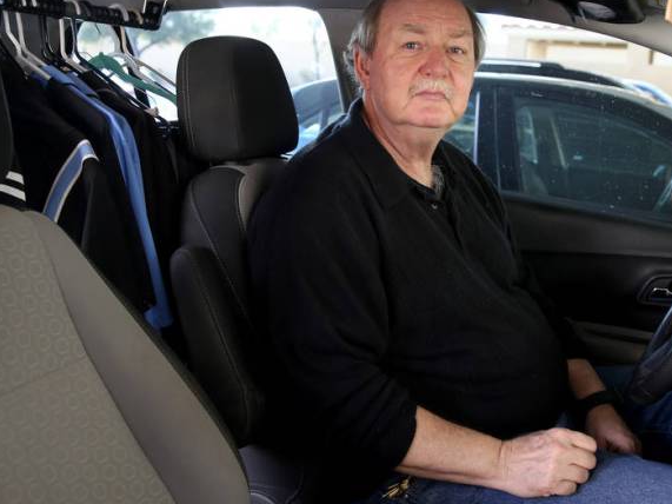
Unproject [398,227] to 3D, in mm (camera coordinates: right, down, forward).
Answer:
(121, -46, 1587)

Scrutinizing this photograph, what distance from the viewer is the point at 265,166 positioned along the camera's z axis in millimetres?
1918

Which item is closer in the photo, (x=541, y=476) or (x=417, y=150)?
(x=541, y=476)

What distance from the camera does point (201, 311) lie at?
1442 millimetres

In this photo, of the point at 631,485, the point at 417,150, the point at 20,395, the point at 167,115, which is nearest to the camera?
the point at 20,395

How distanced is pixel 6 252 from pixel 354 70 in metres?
1.00

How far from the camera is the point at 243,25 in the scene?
8.61 ft

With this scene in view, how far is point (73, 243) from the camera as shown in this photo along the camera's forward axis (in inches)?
45.7

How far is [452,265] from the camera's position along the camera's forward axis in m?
1.60

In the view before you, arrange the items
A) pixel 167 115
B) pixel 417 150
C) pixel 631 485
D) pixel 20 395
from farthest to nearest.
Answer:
pixel 167 115 → pixel 417 150 → pixel 631 485 → pixel 20 395

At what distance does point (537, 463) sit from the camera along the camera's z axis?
55.9 inches

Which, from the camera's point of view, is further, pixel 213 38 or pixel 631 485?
pixel 213 38

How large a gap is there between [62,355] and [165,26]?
172 centimetres

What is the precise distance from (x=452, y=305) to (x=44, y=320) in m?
0.77

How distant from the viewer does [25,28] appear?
2.28m

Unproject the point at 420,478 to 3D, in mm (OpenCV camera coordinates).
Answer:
(157, 418, 1517)

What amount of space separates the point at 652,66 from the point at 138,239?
1.60 metres

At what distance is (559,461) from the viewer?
1.41 m

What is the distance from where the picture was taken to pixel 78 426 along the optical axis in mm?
1070

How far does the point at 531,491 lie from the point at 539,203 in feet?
4.09

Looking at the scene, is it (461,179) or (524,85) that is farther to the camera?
(524,85)

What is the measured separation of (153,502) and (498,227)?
1.03 m

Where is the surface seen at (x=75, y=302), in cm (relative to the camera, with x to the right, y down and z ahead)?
(-35, 7, 113)
